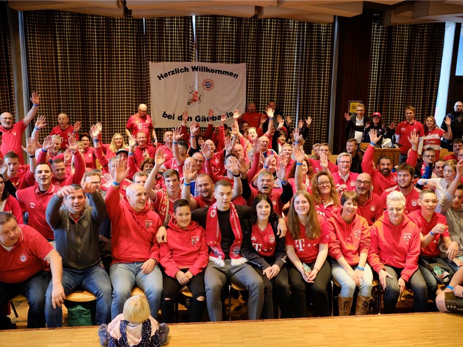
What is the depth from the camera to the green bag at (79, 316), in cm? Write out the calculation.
Edge pixels: (67, 314), (92, 314)
Physical span parallel to the image plane ≈ 18.8 cm
Span in pixels = 92 − 67 = 25 px
Focal length ≈ 440 px
Depth = focal length × physical span ÷ span in pixels = 440 × 18.8 ÷ 25 = 330.9 cm
